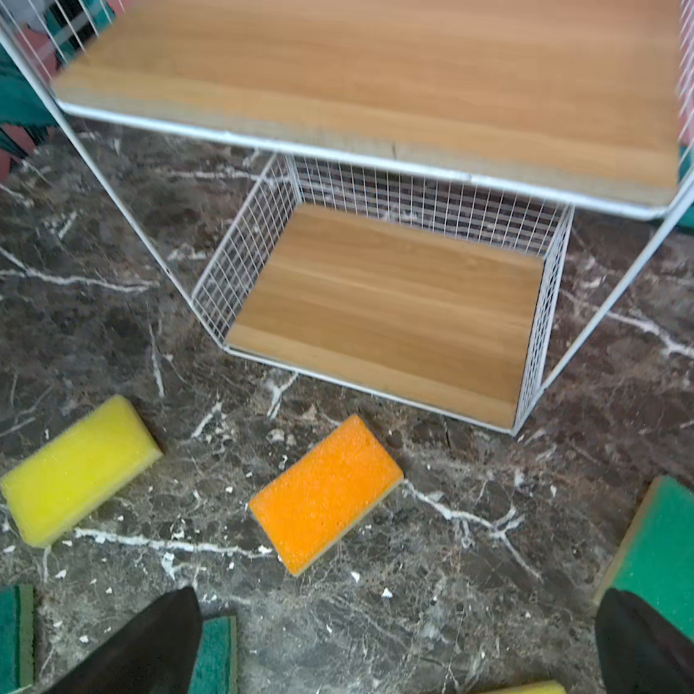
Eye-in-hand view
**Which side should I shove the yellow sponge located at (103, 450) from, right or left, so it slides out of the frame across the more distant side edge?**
Left.

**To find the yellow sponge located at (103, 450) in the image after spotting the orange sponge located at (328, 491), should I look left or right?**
Left.

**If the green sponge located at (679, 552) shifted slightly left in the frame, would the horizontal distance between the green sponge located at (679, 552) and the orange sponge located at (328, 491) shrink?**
Yes.

